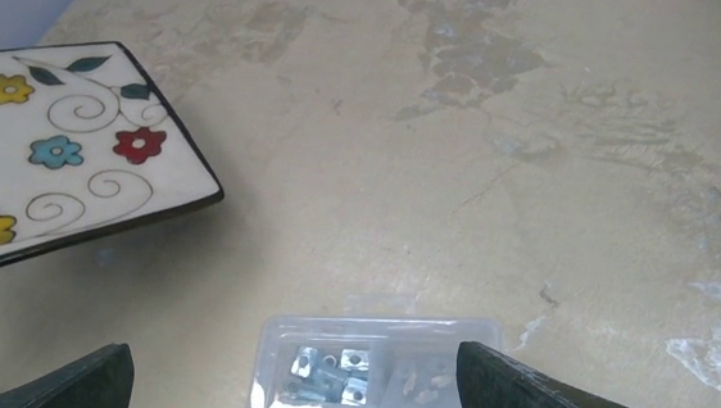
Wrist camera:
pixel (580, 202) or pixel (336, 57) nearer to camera pixel (580, 202)
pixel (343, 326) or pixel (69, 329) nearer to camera pixel (343, 326)
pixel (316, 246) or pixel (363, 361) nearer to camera pixel (363, 361)
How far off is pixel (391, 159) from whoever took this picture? 16.5 in
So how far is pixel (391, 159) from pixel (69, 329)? 11.2 in
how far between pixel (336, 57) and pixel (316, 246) 7.5 in
